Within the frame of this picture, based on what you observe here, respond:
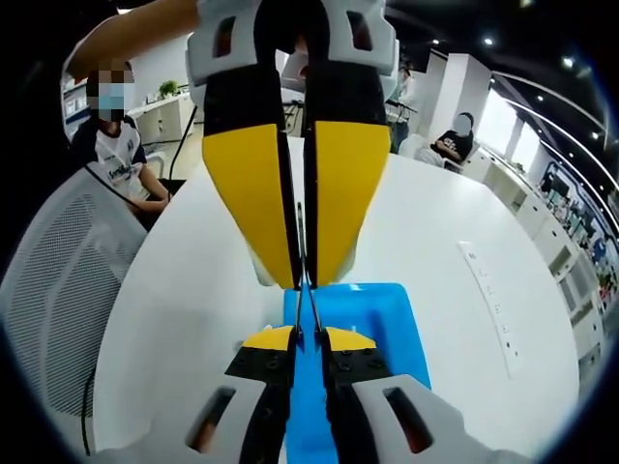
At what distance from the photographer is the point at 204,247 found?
256 millimetres

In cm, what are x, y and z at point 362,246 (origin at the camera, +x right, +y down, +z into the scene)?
(7.7, 1.6, 30.1)

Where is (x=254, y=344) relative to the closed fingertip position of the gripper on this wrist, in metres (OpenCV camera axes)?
(-0.030, -0.012, -0.043)

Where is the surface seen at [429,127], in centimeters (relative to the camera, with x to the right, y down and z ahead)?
(241.0, -221.1, 321.2)

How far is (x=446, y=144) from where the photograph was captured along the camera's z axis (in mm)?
1624

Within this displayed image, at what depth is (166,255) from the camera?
0.768ft

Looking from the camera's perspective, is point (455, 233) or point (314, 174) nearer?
point (314, 174)

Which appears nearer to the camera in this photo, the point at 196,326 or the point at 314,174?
the point at 314,174

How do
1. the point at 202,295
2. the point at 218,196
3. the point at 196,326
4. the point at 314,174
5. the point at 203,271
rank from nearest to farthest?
1. the point at 314,174
2. the point at 196,326
3. the point at 202,295
4. the point at 203,271
5. the point at 218,196

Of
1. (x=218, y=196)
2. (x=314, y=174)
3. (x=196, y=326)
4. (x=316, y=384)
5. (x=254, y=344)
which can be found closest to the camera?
(x=314, y=174)

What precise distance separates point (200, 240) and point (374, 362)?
0.895 ft

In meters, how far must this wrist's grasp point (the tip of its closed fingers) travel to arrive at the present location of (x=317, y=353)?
0.077

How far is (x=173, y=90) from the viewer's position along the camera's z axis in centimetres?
217.4

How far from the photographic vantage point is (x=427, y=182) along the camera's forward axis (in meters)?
0.534

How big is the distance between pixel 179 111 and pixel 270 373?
3420 millimetres

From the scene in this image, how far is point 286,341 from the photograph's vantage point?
8.7 centimetres

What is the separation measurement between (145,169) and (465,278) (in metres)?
1.074

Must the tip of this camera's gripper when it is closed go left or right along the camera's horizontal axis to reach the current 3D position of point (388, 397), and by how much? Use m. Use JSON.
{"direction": "right", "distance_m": 0.023}

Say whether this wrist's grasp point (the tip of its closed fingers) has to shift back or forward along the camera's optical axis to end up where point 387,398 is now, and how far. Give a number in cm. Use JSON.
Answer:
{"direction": "back", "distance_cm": 7.5}

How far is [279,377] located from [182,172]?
2.261 m

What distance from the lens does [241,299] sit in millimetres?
214

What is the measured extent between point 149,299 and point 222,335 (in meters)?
0.110

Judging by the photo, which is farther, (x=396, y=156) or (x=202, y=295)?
(x=396, y=156)

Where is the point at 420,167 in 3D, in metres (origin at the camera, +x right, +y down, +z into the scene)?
(0.385, -0.241, 0.621)

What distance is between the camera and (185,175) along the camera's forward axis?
171.3cm

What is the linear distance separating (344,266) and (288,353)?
4.9 cm

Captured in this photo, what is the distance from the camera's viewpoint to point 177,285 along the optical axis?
0.207m
